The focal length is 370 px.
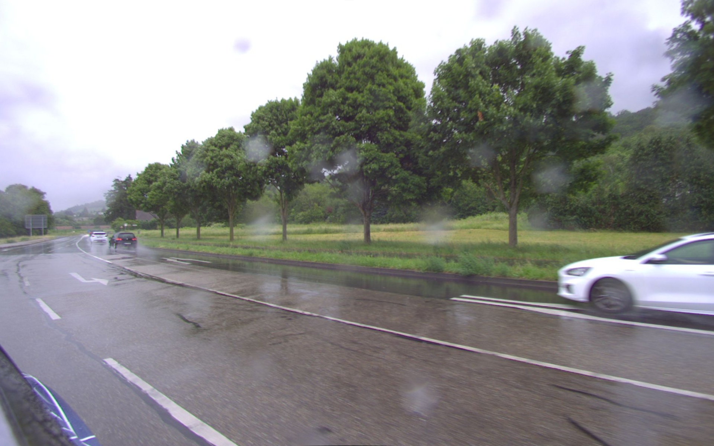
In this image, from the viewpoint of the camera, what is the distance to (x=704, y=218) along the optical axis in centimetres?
3312

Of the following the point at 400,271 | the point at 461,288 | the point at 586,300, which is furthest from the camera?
the point at 400,271

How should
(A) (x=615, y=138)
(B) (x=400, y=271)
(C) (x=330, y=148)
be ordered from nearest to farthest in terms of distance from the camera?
(B) (x=400, y=271)
(A) (x=615, y=138)
(C) (x=330, y=148)

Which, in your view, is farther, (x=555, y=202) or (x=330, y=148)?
(x=555, y=202)

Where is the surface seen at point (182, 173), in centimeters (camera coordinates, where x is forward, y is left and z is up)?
(4284, 1957, 545)

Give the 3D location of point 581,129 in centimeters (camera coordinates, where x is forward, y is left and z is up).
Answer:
(1506, -933, 364)

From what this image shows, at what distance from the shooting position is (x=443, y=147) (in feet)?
60.4

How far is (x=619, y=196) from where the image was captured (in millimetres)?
38641

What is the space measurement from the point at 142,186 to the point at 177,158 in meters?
16.1

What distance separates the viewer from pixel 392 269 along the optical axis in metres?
13.6

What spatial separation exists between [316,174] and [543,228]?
2904 centimetres

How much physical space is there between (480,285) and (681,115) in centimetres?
842

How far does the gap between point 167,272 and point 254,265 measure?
20.6 ft

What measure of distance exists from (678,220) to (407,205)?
29.4 meters

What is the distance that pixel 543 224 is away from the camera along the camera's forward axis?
41.6m

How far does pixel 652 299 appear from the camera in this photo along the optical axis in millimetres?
6255

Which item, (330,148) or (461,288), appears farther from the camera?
(330,148)

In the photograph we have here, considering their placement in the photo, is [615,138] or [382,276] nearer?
[382,276]

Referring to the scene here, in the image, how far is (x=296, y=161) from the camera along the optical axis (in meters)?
23.5

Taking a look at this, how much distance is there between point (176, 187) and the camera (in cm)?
4163

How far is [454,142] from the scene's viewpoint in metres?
16.7

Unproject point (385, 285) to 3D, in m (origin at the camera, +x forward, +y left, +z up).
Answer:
(13.94, -1.26, -2.35)

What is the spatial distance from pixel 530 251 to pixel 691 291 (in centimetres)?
1084
